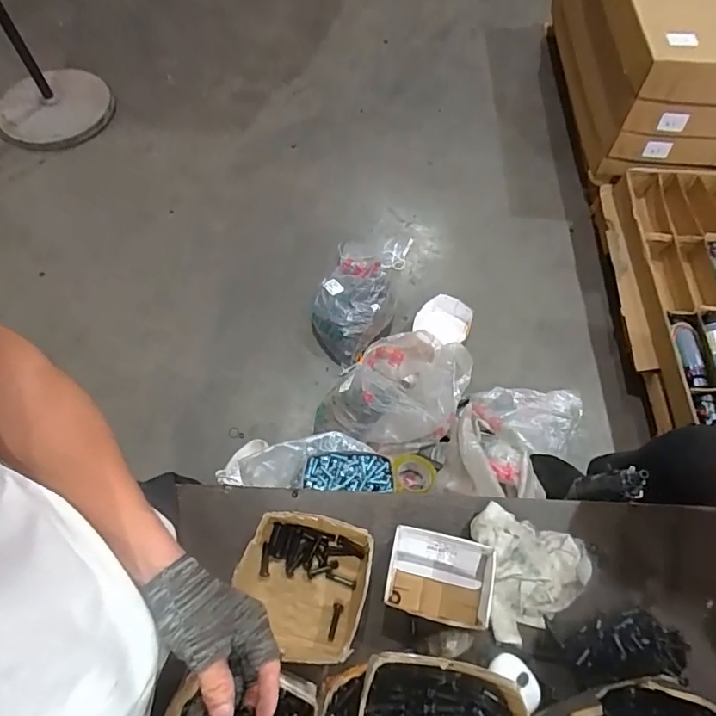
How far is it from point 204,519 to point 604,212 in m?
1.672

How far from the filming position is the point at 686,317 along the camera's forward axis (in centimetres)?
136.5

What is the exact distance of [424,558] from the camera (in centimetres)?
62.7

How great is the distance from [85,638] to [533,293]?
166.1 cm

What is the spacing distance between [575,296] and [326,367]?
0.899m

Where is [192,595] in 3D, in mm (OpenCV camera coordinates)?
(-138, 198, 412)

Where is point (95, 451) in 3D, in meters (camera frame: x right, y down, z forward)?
(-0.222, 0.079, 0.418)

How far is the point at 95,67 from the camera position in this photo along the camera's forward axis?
1.796 metres

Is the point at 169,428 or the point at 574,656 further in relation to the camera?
the point at 169,428

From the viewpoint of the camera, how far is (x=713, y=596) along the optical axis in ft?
2.077

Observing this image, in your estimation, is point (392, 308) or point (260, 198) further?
point (260, 198)

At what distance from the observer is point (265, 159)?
1.758 m

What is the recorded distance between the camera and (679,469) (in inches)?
29.60

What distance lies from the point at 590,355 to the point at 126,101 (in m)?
1.814

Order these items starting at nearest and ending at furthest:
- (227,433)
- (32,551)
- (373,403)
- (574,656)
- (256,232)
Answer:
1. (32,551)
2. (574,656)
3. (373,403)
4. (227,433)
5. (256,232)

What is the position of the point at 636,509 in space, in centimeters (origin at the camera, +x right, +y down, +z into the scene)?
(38.1, 20.8, 67.8)

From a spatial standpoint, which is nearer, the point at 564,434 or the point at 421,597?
the point at 421,597

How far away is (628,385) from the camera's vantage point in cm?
150.0

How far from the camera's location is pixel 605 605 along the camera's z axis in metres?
0.625

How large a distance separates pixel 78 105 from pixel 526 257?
1636 mm

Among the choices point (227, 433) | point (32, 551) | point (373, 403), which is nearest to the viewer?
point (32, 551)

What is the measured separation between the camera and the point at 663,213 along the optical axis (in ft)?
5.423
